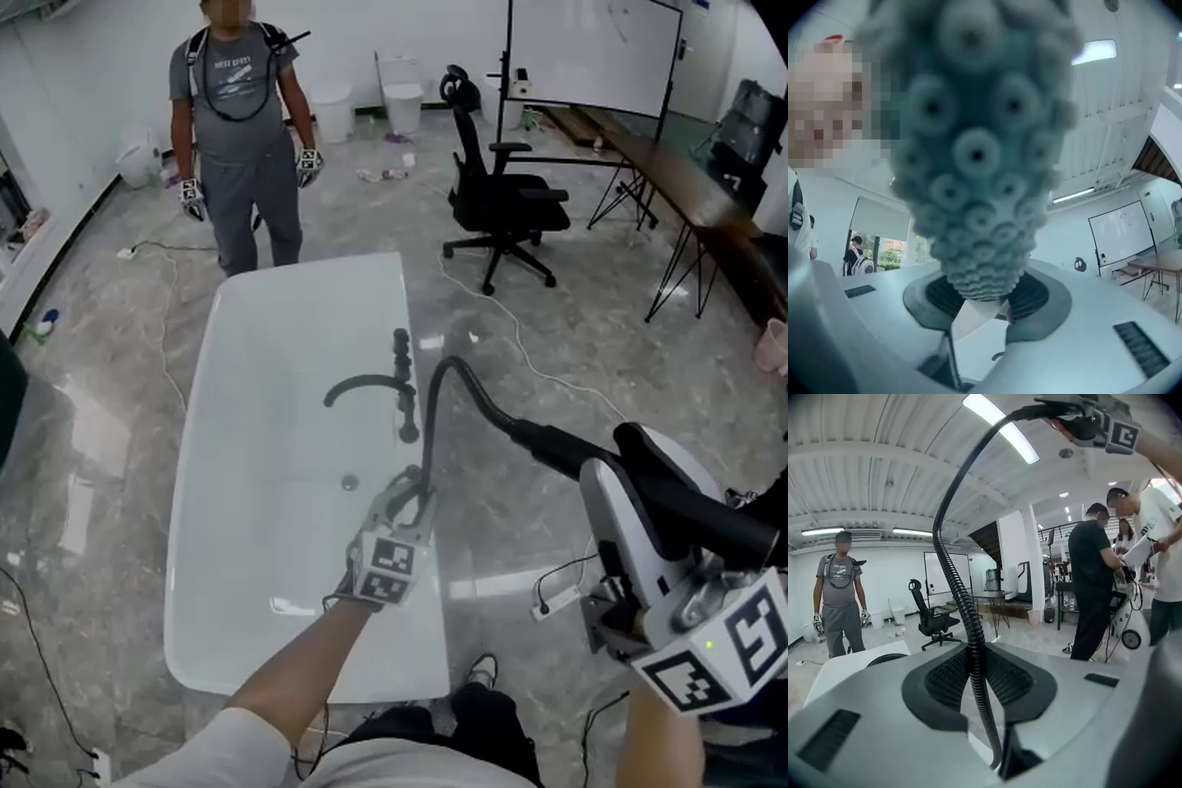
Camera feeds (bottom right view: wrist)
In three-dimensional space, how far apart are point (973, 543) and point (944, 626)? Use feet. 13.6
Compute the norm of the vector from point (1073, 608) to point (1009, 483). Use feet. 8.5
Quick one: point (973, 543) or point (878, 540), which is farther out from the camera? point (973, 543)
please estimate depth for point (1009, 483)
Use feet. 5.8
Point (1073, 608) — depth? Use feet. 5.8
